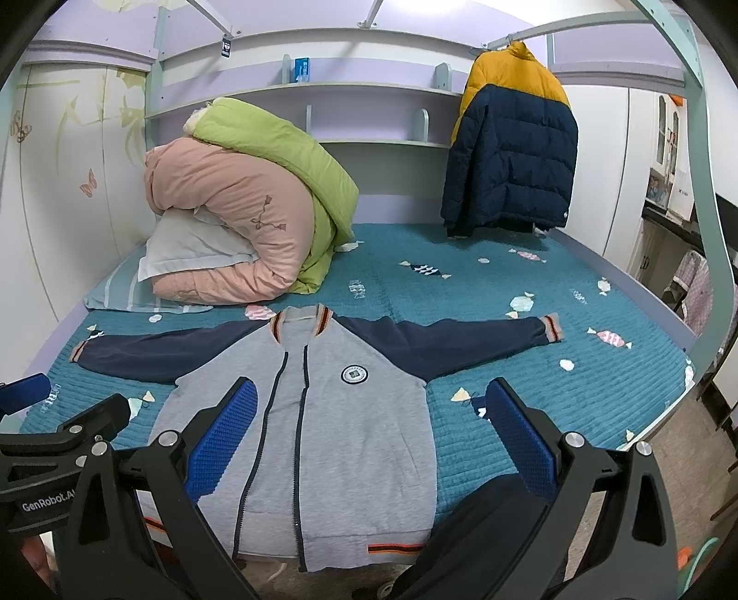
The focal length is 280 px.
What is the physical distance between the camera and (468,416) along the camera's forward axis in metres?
0.446

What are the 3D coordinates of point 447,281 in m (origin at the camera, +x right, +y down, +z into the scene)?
(0.244, -0.060, 0.858)

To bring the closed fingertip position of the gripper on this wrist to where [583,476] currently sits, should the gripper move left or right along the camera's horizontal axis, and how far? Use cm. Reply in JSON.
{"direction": "right", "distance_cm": 5.6}

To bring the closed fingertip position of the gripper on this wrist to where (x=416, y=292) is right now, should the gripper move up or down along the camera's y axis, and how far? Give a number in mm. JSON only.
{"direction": "up", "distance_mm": 60}

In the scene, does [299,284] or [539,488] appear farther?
[299,284]

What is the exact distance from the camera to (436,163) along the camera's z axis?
1.168m

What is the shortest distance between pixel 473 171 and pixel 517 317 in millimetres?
536

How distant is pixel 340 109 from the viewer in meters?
0.982

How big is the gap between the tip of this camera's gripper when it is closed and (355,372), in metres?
0.420

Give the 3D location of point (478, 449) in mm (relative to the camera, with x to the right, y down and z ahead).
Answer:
(176, 239, 388)

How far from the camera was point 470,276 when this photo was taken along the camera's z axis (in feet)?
2.907

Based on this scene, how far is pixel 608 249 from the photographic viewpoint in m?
1.596

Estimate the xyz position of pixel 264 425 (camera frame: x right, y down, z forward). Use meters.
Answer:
(-0.173, 0.207, 0.416)

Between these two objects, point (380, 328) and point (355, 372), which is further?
point (380, 328)

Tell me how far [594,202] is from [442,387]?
1.992m

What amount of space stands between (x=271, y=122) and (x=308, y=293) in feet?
1.802

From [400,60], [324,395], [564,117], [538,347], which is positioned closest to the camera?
[324,395]

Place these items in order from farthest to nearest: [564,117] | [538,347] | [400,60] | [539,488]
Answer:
[400,60]
[564,117]
[538,347]
[539,488]

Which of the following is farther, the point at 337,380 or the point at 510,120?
the point at 510,120

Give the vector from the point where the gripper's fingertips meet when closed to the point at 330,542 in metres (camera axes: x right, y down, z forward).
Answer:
(-0.051, 0.275, 0.136)

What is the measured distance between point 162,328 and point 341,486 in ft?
1.977

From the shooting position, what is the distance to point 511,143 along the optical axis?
0.837 meters

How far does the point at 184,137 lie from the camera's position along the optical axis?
0.567 m

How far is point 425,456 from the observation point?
1.226 ft

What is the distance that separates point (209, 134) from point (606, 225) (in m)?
2.482

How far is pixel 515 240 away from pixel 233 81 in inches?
57.64

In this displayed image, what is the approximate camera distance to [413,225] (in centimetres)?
129.5
